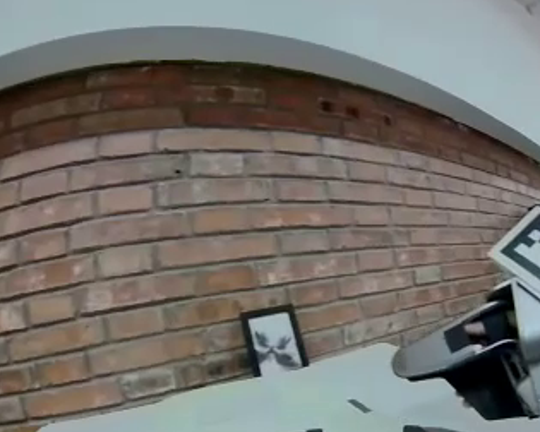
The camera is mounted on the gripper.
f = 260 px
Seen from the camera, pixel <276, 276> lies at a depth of 548 millimetres.
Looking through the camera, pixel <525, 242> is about 127 millimetres away.
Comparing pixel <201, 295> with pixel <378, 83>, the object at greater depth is pixel <378, 83>.
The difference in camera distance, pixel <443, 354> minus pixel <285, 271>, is -414 millimetres.
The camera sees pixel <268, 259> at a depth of 556 millimetres.
